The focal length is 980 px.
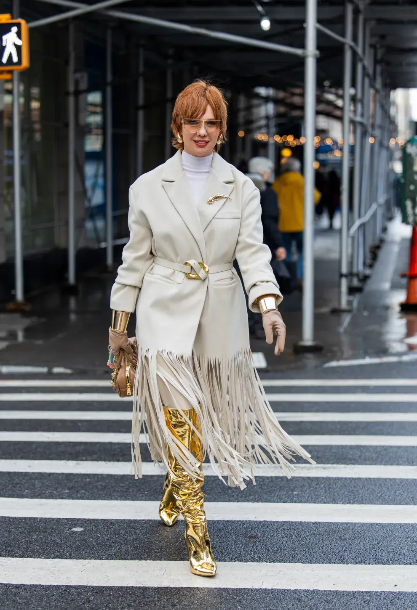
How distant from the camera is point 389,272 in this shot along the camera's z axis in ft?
57.2

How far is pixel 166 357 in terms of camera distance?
4270 mm

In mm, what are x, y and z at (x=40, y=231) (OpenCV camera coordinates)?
(-2680, -1174, 15578)

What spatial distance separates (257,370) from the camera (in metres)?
9.31

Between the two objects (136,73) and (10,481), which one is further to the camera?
(136,73)

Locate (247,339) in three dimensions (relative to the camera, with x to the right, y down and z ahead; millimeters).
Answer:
(180, 160, 4559)

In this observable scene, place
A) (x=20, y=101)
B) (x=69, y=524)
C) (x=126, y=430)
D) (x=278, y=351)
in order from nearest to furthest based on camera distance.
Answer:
(x=278, y=351)
(x=69, y=524)
(x=126, y=430)
(x=20, y=101)

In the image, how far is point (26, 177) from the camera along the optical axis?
14.9 m

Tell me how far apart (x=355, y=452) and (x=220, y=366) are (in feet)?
7.12

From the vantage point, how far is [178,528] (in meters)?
4.78

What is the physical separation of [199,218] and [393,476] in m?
2.30

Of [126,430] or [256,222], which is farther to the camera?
[126,430]

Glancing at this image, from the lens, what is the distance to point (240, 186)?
14.2ft

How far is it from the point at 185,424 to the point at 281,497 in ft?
4.01

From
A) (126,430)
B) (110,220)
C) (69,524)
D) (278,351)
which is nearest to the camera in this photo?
(278,351)

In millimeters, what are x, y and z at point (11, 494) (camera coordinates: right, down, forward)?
(-1090, 1045, 5387)

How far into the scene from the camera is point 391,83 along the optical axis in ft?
102

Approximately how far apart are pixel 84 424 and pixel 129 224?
3031 mm

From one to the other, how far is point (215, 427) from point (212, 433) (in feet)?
0.19

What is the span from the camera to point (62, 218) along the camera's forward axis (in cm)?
1647

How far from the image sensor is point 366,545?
14.9 feet

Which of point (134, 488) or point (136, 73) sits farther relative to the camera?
point (136, 73)

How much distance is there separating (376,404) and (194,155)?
13.1 feet
